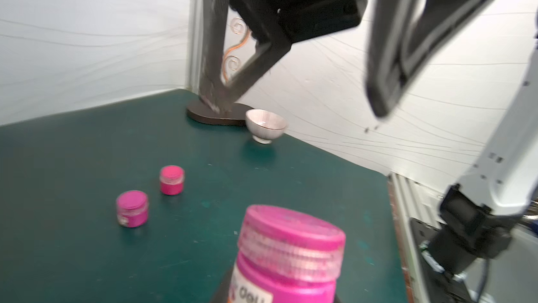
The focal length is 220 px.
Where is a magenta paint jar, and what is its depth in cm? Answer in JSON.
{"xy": [286, 274], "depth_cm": 6.0}
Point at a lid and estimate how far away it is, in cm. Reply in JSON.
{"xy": [294, 244], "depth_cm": 6.0}
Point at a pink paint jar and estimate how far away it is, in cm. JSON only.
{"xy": [131, 202], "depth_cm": 27.6}
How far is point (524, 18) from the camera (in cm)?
45.9
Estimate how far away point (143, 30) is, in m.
0.548
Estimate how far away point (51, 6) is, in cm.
37.8
